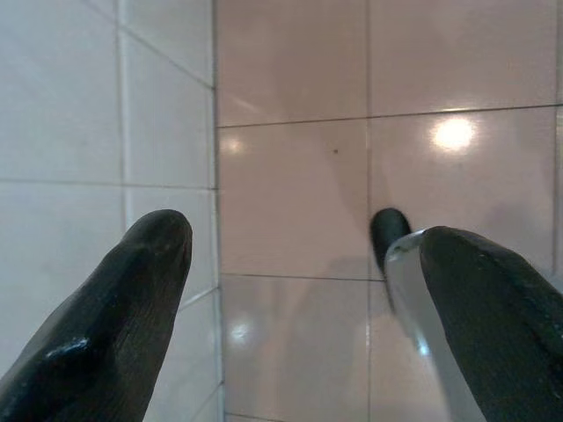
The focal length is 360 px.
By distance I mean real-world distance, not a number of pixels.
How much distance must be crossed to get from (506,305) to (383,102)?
2.002 ft

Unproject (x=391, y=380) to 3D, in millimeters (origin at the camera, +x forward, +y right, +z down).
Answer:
(662, 198, 318)

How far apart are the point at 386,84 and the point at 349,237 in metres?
0.278

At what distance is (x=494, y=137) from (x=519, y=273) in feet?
2.010

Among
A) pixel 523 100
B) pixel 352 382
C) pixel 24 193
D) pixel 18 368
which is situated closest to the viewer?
pixel 18 368

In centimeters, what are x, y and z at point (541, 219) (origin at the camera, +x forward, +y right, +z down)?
(58.6, 42.4, 1.7)

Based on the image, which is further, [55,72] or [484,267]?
[55,72]

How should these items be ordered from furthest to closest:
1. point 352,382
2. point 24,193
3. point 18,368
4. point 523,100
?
point 352,382 > point 523,100 > point 24,193 > point 18,368

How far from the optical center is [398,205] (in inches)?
24.96

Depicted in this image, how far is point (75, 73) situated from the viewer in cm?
37.6

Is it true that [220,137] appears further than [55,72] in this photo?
Yes

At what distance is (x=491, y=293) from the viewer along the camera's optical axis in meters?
0.071

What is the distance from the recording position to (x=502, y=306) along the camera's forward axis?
6.8 cm

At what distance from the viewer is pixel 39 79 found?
334mm

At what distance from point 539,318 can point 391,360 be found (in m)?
0.670

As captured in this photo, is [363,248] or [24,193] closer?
[24,193]

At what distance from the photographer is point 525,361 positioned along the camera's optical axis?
0.062m

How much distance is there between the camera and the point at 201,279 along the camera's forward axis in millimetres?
664

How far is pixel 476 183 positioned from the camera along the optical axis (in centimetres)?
60.0

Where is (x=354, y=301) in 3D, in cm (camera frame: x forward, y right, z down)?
(67.0, 13.0, 17.4)

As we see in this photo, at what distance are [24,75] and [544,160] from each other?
27.52 inches

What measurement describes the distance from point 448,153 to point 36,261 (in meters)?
0.600

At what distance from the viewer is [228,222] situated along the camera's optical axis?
72.8 cm
